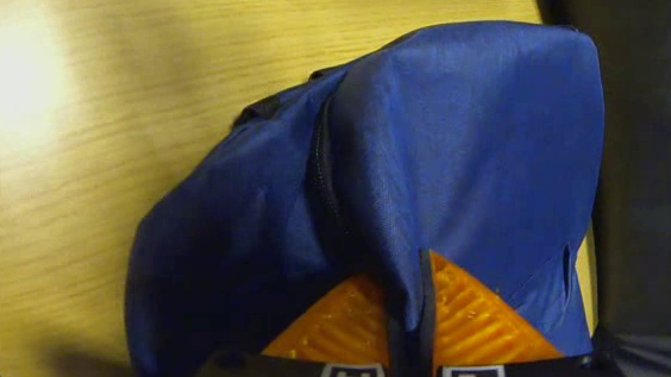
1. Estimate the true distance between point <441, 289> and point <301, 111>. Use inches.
approximately 3.3 in
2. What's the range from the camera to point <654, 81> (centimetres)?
approximately 27.3 cm
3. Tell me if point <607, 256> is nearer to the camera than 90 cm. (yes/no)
yes
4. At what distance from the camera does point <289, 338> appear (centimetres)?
approximately 9.9 cm
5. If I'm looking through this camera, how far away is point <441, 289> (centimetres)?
approximately 11.8 cm
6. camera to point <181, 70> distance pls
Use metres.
approximately 0.143 m
